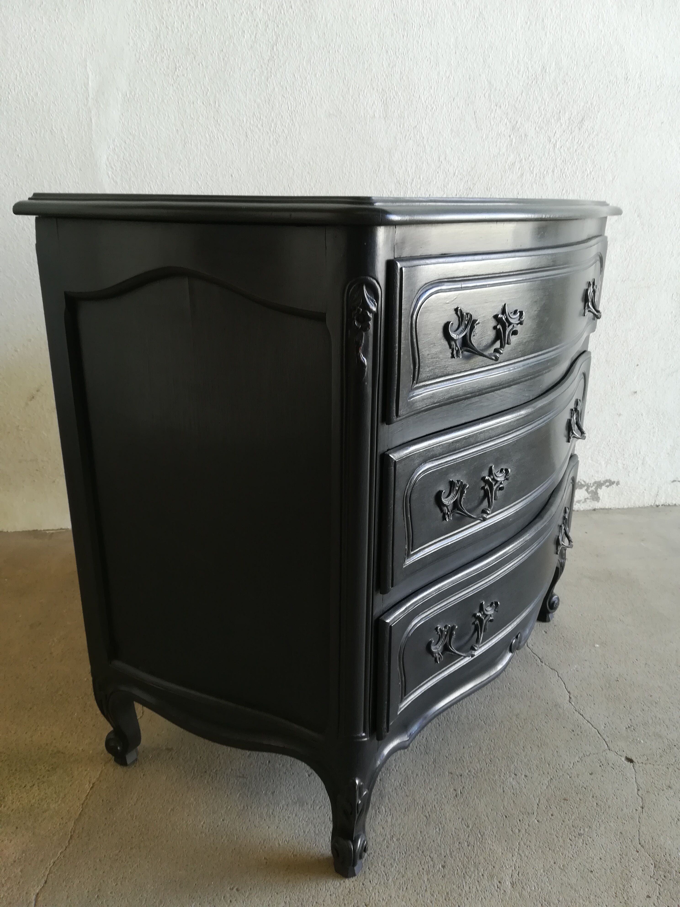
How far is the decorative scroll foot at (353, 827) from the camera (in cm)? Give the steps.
Opposite edges: (353, 778), (347, 877)
Actual span ≈ 12.7 cm
Span in pixels = √((353 - 347)² + (877 - 778)²) = 99 px
Focal length ≈ 680 px
Distance from the camera = focal length · actual span / span in pixels = 680 · 12.7 / 99 = 87.2 cm
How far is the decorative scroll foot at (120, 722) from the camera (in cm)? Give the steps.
Opposite edges: (115, 691), (127, 765)
Actual span ≈ 11.6 cm
Span in pixels = √((127 - 115)² + (765 - 691)²) = 75 px
Distance from the camera = focal length · actual span / span in pixels = 680 · 11.6 / 75 = 105.2 cm
